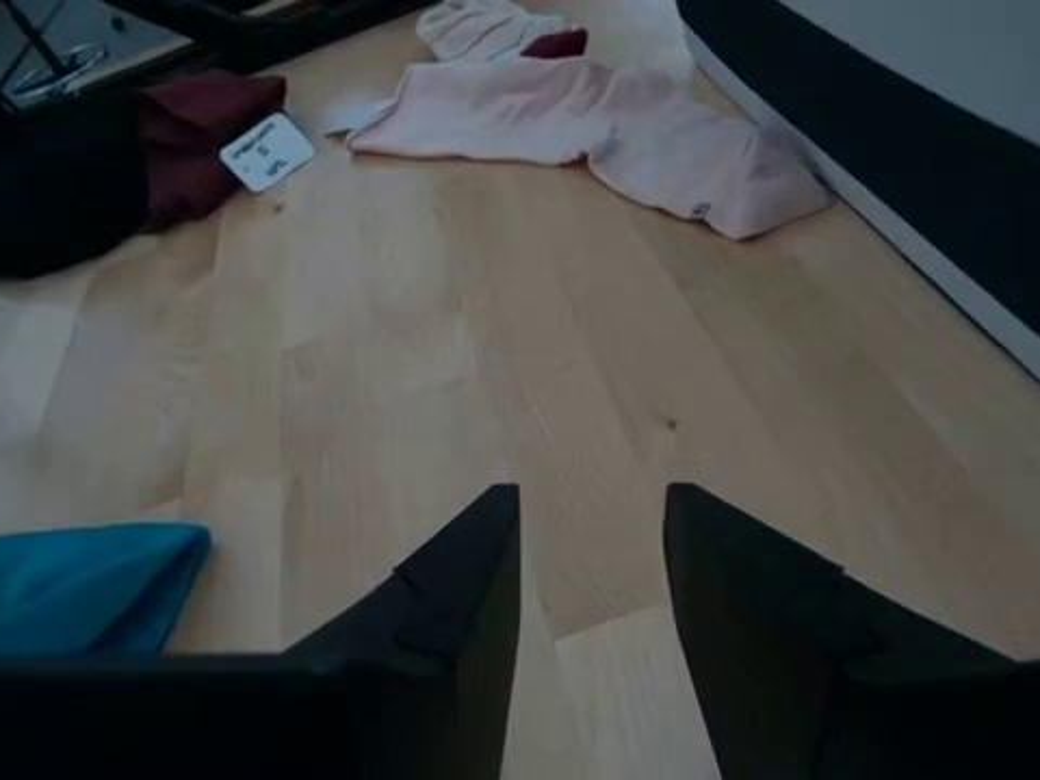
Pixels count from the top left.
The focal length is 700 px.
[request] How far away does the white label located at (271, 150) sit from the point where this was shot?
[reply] 17.5 in, roughly.
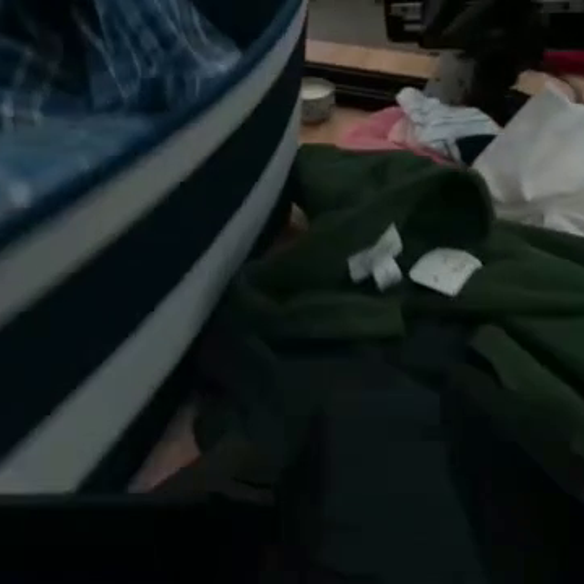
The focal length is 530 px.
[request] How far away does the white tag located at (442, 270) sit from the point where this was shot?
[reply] 14.1 in, roughly.
